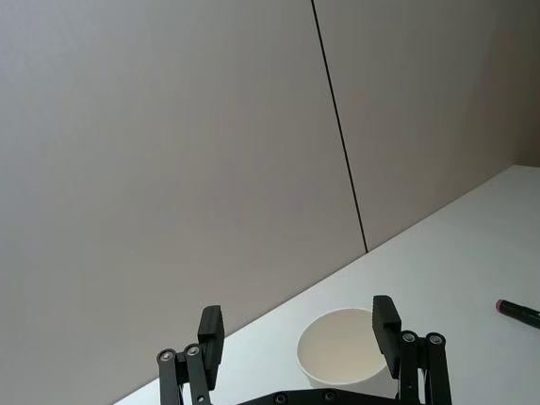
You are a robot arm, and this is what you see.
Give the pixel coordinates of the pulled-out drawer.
pulled-out drawer not visible

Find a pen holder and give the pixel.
(x=342, y=351)

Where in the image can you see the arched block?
arched block not found

